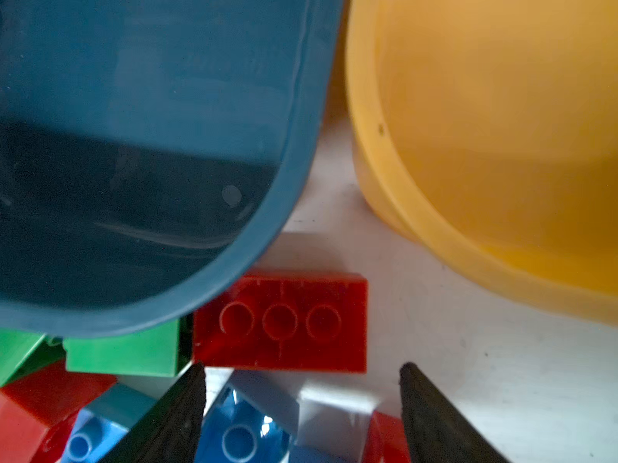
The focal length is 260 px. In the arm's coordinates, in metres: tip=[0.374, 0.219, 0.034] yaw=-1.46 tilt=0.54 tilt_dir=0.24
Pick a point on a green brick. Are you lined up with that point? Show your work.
Green brick: at (122, 352)
Where the gripper would land: (300, 376)
Error right in the picture ~ -0.059 m
Error up in the picture ~ 0.012 m
Picture right, in the arm's axes = (cos(yaw), sin(yaw)) = (cos(-1.46), sin(-1.46)) = (0.111, -0.994)
Picture up, in the arm's axes = (-sin(yaw), cos(yaw)) = (0.994, 0.111)
Move = error right * picture right + error up * picture up = -0.059 * (0.111, -0.994) + 0.012 * (0.994, 0.111) = (0.005, 0.060) m
Target = tip + move = (0.374, 0.219) + (0.005, 0.060) = (0.379, 0.279) m
Distance to move = sqrt(0.005**2 + 0.060**2) = 0.060 m
Lined up (within 0.02 m)? 0.060 >= 0.02, so no
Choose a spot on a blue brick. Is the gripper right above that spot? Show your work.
Blue brick: at (251, 424)
Where the gripper would land: (300, 376)
Error right in the picture ~ -0.019 m
Error up in the picture ~ -0.019 m
Picture right, in the arm's axes = (cos(yaw), sin(yaw)) = (cos(-1.46), sin(-1.46)) = (0.111, -0.994)
Picture up, in the arm's axes = (-sin(yaw), cos(yaw)) = (0.994, 0.111)
Move = error right * picture right + error up * picture up = -0.019 * (0.111, -0.994) + (-0.019) * (0.994, 0.111) = (-0.021, 0.017) m
Target = tip + move = (0.374, 0.219) + (-0.021, 0.017) = (0.353, 0.236) m
Distance to move = sqrt((-0.021)**2 + 0.017**2) = 0.027 m
Lined up (within 0.02 m)? 0.027 >= 0.02, so no
